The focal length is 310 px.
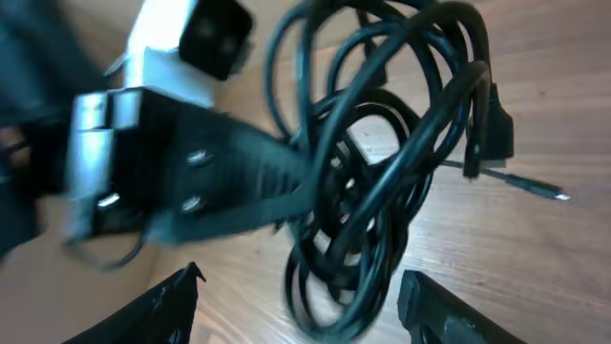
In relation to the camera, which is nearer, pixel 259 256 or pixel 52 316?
pixel 259 256

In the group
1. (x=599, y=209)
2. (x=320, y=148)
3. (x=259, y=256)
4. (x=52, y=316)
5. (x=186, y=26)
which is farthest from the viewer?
(x=52, y=316)

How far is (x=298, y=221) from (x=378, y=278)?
0.130ft

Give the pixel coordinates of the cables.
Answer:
(382, 143)

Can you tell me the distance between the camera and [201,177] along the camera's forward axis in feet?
0.46

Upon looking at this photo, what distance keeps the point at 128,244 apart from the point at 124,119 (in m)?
0.82

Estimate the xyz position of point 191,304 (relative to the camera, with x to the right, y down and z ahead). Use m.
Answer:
(-0.033, 0.039, 0.091)

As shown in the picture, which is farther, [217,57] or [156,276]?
[156,276]

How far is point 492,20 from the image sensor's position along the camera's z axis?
1.395ft

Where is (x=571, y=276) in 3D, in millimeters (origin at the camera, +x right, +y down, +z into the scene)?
(262, 102, 298)

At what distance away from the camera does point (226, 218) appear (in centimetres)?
13.5

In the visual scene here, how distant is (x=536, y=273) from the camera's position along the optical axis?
0.32 m

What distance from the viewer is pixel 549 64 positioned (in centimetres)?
36.4

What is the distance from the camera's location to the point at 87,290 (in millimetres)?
756

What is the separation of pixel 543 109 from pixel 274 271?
0.46 meters

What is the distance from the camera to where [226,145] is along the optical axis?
0.453 feet

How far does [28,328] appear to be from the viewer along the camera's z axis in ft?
2.23

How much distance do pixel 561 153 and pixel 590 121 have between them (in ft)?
0.13
